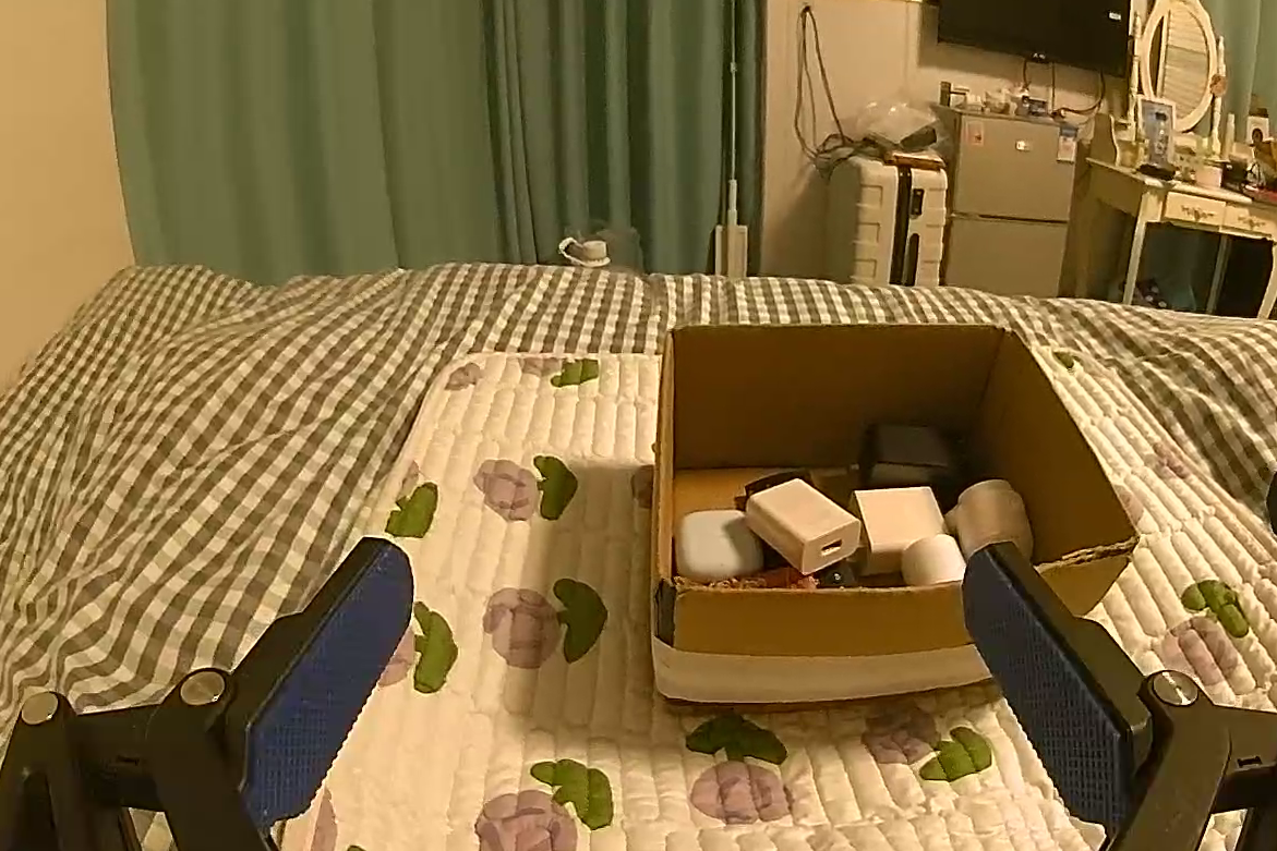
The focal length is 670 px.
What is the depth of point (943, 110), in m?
1.76
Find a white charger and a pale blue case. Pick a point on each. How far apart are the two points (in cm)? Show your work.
White charger: at (804, 521), depth ≈ 33.2 cm
Pale blue case: at (715, 546), depth ≈ 35.2 cm
Difference across the image ≈ 4.8 cm
Depth difference = 35.2 − 33.2 = 2.0 cm
Total distance = √(difference across the image² + depth difference²) = √(4.8² + 2.0²) = 5.2 cm
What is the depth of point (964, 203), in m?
1.74
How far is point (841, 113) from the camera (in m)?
2.04
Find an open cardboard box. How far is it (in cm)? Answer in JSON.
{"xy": [819, 624], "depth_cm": 23.8}
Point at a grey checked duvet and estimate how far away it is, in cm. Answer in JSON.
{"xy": [165, 393], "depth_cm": 34.5}
